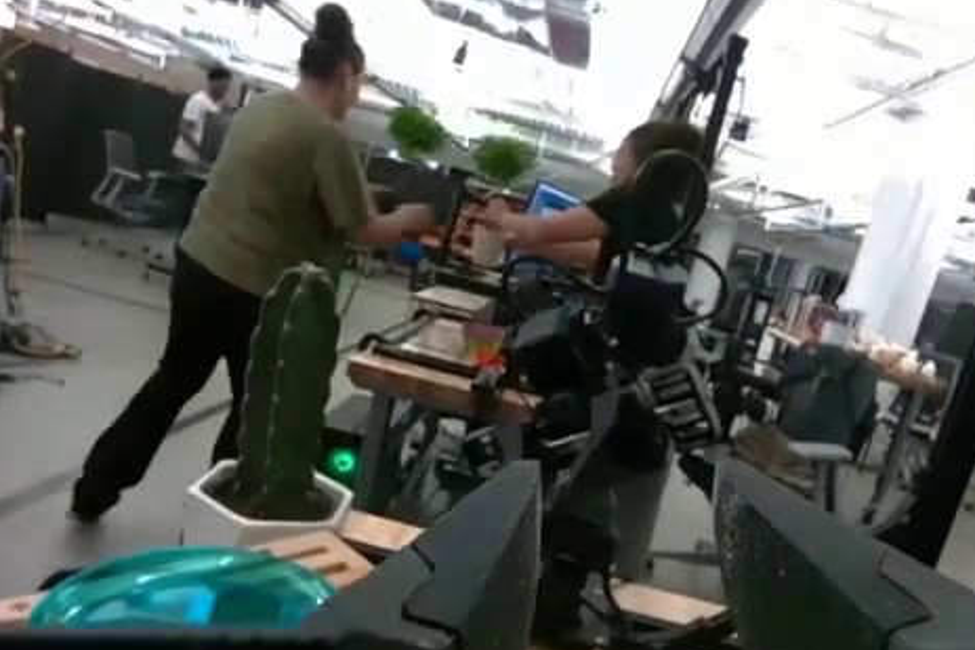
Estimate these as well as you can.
**Left or right of the gripper: the teal plate at [181, 585]?**
Left

